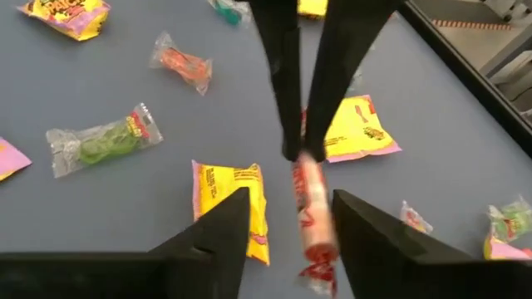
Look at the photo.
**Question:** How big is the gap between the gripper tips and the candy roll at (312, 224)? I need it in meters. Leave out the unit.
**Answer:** 0.021

